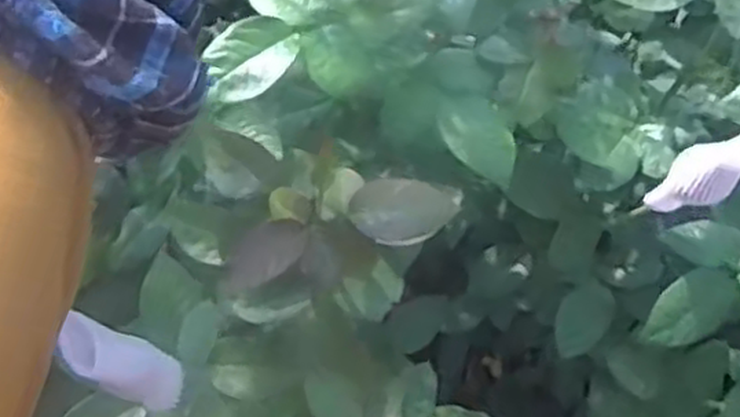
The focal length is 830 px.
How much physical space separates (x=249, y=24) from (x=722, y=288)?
300 millimetres

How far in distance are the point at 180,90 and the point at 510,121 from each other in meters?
0.297

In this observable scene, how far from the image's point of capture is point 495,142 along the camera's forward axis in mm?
447

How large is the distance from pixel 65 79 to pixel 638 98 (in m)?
0.450

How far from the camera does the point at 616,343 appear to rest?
603 millimetres

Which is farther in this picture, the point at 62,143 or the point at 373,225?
the point at 373,225

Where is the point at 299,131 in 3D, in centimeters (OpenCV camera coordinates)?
(-4.6, -4.9, 52.5)

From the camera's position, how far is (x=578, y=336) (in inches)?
23.26

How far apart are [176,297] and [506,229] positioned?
305 millimetres

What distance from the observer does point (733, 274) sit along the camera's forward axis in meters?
0.494

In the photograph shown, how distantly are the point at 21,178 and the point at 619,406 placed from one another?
62.8cm

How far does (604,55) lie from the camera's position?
600mm

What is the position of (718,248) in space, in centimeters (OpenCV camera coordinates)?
(19.4, 2.2, 49.4)

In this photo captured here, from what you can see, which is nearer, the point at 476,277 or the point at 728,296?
the point at 728,296

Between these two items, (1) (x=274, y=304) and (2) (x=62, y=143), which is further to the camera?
(1) (x=274, y=304)

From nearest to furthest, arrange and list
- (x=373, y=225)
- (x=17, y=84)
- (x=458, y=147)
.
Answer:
(x=17, y=84), (x=373, y=225), (x=458, y=147)

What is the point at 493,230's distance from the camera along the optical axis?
657 mm

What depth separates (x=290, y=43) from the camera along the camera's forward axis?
420 mm

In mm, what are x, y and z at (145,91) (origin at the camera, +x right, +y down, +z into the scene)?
(-51, -26, 183)

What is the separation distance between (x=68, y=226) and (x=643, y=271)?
47.3 cm

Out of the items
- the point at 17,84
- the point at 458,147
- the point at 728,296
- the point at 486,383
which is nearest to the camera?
the point at 17,84

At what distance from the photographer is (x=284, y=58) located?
41.6 cm

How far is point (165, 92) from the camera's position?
0.619ft
